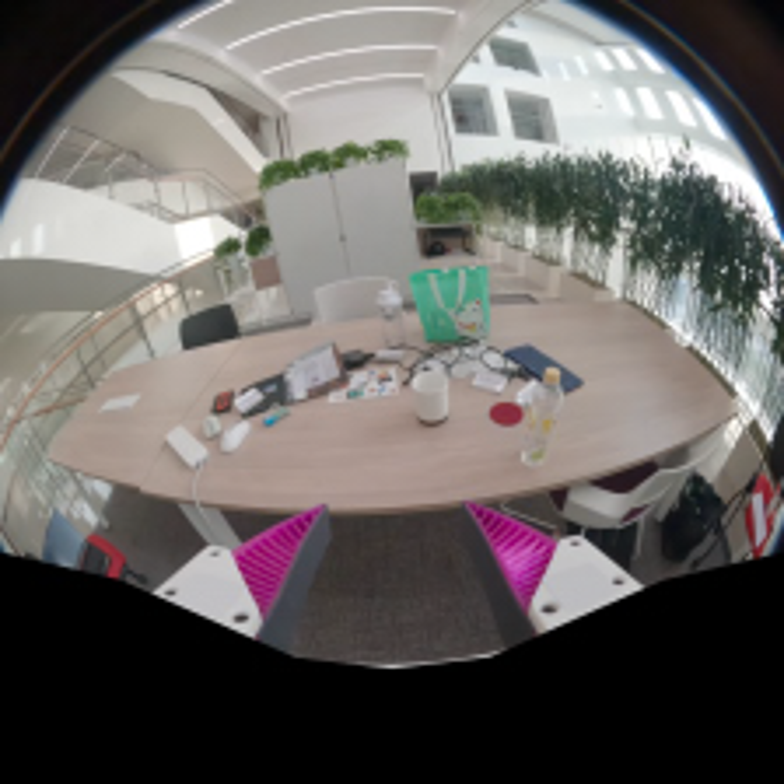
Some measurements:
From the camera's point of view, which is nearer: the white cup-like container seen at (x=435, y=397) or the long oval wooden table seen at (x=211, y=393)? white cup-like container
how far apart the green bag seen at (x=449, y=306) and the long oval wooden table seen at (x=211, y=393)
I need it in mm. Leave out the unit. 946
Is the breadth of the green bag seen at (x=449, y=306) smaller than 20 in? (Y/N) Y
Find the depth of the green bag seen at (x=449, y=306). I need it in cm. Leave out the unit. 101.1
